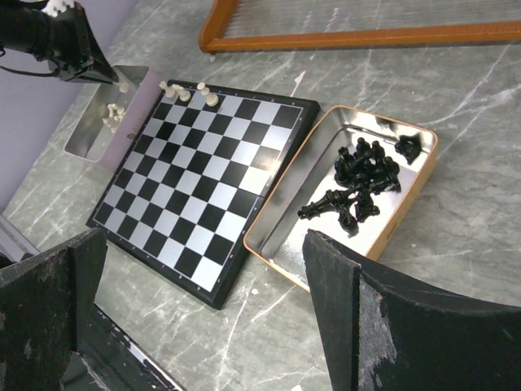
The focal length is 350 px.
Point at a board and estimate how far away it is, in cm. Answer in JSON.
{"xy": [190, 186], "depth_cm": 49.1}
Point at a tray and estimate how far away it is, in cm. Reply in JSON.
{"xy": [274, 238], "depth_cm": 41.5}
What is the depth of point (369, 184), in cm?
37.7
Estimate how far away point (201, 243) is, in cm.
44.4
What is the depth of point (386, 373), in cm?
7.7
